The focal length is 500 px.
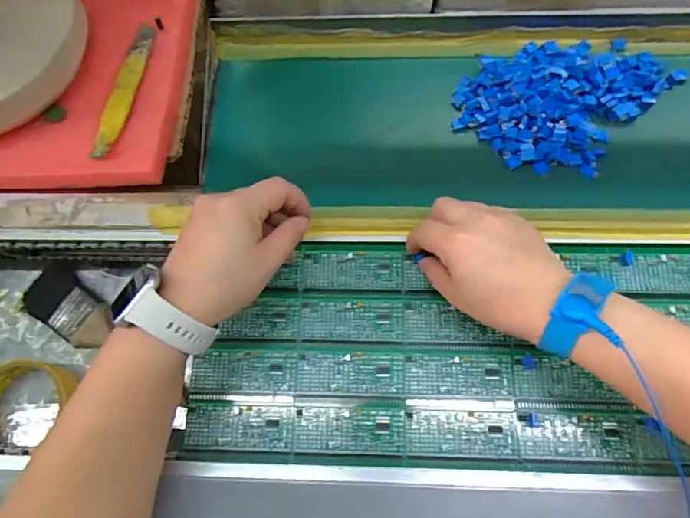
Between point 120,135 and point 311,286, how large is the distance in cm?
19.6

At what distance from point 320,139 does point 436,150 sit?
4.01 inches

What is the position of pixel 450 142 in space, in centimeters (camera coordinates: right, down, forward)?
(9.1, -10.0, 43.0)

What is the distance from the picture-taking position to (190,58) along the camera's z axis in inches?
17.58

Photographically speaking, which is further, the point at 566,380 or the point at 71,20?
the point at 71,20

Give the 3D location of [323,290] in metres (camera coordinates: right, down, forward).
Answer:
(-0.017, 0.025, 0.398)

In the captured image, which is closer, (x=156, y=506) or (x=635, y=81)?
(x=156, y=506)

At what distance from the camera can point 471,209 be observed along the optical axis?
342 mm

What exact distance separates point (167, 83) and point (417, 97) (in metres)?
0.216

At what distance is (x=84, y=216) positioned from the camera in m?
0.416

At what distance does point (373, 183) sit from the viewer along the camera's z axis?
1.409ft

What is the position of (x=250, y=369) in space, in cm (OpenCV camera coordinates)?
(-7.2, 8.4, 38.1)

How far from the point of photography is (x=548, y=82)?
41.5 centimetres

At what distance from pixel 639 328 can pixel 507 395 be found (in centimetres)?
11.2

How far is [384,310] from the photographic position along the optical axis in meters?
0.391

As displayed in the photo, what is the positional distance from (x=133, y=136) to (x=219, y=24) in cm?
13.9

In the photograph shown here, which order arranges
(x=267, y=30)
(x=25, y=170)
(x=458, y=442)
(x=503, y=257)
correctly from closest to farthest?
(x=503, y=257), (x=458, y=442), (x=25, y=170), (x=267, y=30)

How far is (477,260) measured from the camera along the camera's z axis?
0.322 m

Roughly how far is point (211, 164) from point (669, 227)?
38.1 cm

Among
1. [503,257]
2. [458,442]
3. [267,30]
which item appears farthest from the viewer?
[267,30]

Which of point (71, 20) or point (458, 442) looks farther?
point (71, 20)

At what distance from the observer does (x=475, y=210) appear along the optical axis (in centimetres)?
34.2

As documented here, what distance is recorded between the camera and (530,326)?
0.313m
